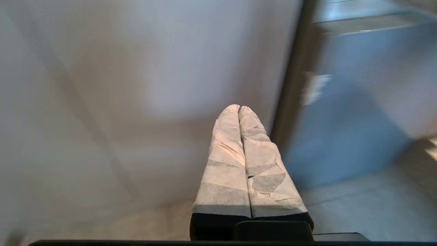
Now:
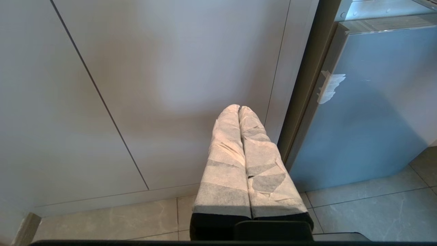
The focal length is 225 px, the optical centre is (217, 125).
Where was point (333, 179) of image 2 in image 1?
[323, 178]
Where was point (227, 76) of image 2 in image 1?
[213, 80]
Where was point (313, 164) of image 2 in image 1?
[303, 164]
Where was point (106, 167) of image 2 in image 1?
[92, 178]
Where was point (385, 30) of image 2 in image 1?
[364, 30]
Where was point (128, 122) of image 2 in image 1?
[114, 131]
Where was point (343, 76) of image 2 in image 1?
[329, 76]
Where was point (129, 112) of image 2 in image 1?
[114, 121]
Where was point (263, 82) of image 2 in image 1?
[249, 85]
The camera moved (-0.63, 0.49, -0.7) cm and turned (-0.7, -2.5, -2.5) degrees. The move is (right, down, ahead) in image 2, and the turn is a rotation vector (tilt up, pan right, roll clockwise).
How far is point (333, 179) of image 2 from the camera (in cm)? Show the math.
In image 1: (323, 178)
Lens distortion: small
With the camera's turn undone = (323, 178) rotated by (0.7, 2.5, 2.5) degrees = (332, 181)
Disparity in y = 181 − 179 = 2 px, too small to triangulate
Depth ≈ 100.6 cm
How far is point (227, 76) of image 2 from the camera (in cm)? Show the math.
In image 1: (213, 80)
Lens distortion: small
With the camera's turn undone = (213, 80) rotated by (0.7, 2.5, 2.5) degrees = (225, 77)
Disparity in x = 225 − 227 = -2 px, too small to triangulate
Depth ≈ 58.1 cm
